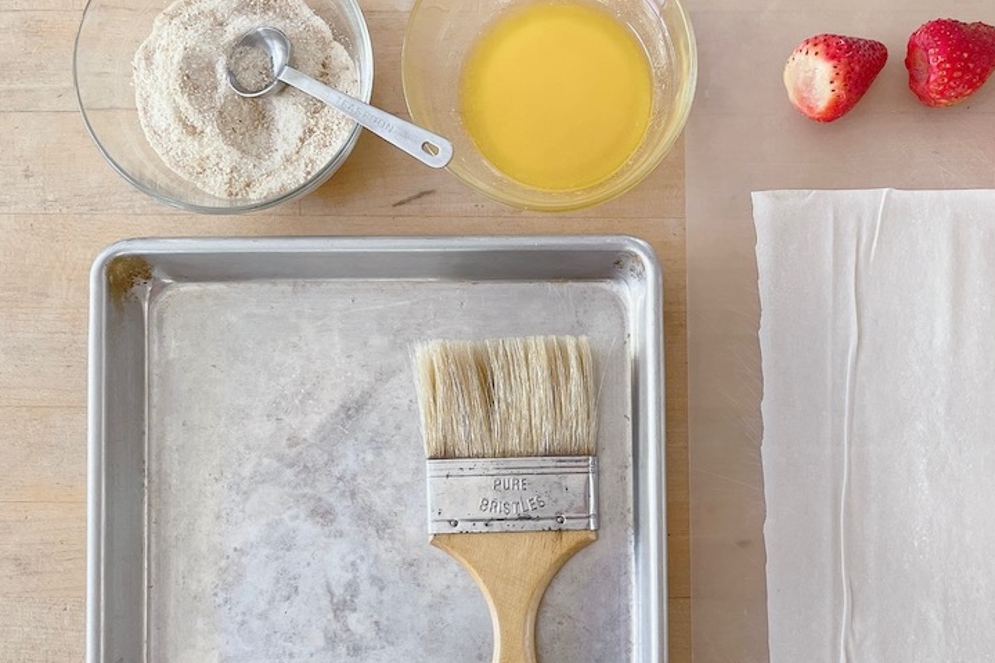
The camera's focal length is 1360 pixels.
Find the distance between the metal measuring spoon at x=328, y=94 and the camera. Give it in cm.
about 56.9cm
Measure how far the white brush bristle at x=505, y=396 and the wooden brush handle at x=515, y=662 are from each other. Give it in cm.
about 11.0cm
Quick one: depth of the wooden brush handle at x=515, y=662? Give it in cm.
about 56.9cm
